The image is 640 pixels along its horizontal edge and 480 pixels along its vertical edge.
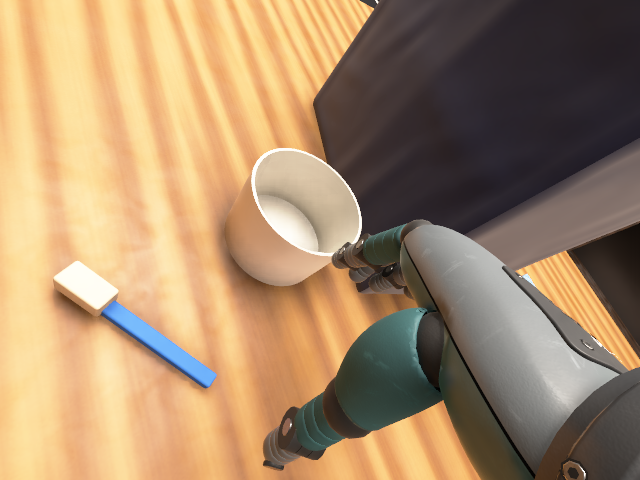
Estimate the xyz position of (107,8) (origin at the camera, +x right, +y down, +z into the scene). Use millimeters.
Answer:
(-242, -264, 358)

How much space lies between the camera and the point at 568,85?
0.706 feet

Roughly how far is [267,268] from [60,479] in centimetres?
17.8

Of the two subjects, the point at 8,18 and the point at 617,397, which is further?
the point at 8,18

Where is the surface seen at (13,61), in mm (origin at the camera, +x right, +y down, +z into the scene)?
(-263, -153, 270)

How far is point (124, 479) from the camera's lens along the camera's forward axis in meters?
0.188

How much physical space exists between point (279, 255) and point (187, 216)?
4.01 inches

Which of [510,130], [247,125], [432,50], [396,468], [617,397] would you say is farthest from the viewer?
[247,125]

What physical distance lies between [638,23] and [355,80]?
0.272 meters

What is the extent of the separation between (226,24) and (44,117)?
0.321 m

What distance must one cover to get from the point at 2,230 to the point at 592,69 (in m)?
0.406

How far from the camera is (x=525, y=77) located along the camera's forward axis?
0.786 feet

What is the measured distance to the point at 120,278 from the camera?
0.237 meters

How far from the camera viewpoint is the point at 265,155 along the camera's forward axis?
0.886ft

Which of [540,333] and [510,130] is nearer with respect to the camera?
[540,333]

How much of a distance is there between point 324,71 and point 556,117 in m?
0.453

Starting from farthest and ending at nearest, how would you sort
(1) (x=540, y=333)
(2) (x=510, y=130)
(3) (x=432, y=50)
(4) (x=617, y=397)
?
(3) (x=432, y=50) > (2) (x=510, y=130) > (1) (x=540, y=333) > (4) (x=617, y=397)

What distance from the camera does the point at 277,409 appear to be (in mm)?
254

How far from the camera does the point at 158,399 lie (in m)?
0.215

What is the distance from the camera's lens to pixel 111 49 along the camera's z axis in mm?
334

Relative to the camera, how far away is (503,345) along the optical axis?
0.074m

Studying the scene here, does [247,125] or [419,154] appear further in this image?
[247,125]

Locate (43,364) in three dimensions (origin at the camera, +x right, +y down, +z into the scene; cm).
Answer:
(-16.9, 7.6, 19.2)
